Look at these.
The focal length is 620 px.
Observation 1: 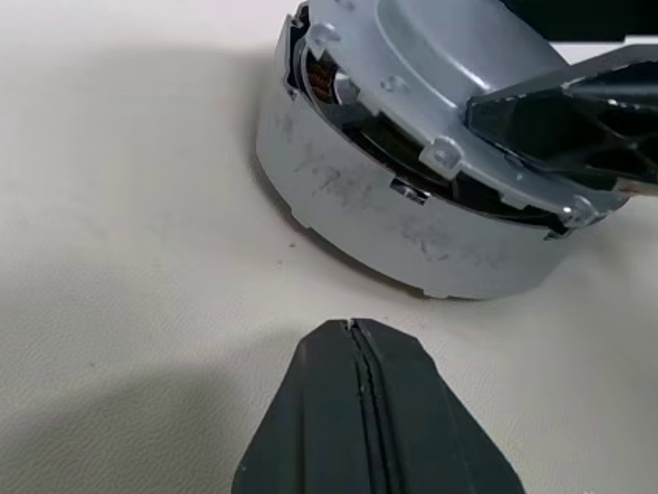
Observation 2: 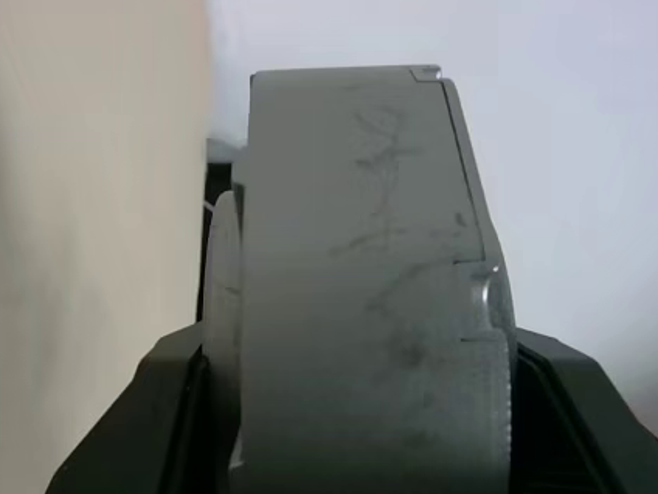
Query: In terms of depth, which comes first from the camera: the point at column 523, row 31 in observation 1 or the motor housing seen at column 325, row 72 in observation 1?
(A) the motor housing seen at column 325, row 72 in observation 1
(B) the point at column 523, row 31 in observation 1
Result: (A)
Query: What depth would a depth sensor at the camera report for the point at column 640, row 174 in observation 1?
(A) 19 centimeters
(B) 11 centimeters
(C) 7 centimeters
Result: (B)
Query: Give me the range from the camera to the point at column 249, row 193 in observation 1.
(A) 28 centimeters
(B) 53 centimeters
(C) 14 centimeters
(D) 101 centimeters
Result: (C)
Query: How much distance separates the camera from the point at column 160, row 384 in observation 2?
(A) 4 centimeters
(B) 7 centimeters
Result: (B)
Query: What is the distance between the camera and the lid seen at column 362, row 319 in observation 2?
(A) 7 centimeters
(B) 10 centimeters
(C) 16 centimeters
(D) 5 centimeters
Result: (A)
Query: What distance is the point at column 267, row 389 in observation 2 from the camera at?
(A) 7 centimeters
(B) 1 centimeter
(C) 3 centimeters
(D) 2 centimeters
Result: (A)
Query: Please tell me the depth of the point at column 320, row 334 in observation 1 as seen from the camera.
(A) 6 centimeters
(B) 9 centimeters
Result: (B)
